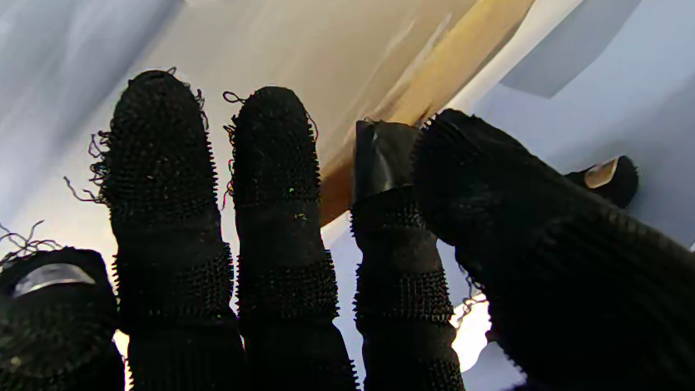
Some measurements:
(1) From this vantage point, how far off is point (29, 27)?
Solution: 10.8 cm
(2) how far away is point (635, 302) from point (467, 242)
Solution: 2.5 cm
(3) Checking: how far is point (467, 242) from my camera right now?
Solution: 8.0 cm
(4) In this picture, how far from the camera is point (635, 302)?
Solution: 6.0 cm
